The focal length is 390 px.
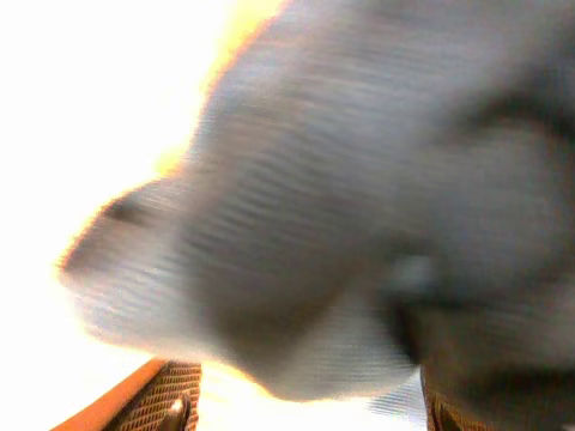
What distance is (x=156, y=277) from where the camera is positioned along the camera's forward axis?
0.092m

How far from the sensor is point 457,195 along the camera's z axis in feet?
0.281

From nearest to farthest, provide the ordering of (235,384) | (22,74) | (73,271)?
(22,74) → (73,271) → (235,384)

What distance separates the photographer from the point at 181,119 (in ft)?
0.261

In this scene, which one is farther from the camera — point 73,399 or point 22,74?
point 73,399

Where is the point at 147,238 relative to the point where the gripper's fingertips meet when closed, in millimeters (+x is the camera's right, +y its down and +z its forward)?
(-37, -29, -5)

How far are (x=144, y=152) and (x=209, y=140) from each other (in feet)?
0.044

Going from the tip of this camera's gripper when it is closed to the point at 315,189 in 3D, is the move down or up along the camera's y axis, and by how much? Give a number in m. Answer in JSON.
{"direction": "up", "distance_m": 0.040}

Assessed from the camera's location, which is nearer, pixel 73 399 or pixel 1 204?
pixel 1 204

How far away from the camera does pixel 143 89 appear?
76 mm

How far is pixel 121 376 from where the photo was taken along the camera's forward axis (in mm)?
116

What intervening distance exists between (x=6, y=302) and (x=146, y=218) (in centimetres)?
4.4

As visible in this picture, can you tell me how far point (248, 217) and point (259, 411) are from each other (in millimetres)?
75

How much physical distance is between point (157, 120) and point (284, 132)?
0.026 meters

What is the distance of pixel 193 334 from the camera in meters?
0.098

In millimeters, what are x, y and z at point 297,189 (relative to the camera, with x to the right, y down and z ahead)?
(2, -6, 86)

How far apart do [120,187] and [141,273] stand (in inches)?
0.80

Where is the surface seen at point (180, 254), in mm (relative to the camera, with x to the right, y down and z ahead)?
(-24, 9, 90)

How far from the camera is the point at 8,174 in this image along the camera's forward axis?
0.083 meters

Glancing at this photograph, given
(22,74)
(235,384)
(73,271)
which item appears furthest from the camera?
(235,384)

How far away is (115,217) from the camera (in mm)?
90

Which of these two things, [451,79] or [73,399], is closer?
[451,79]

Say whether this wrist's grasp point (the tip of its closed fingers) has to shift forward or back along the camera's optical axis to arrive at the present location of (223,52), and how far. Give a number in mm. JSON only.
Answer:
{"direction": "back", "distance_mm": 21}

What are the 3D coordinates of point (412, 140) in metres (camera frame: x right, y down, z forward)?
(0.028, -0.016, 0.084)

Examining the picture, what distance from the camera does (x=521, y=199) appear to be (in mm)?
85

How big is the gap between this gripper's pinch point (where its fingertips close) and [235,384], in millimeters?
37

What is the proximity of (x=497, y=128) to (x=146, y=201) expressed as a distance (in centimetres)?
8.0
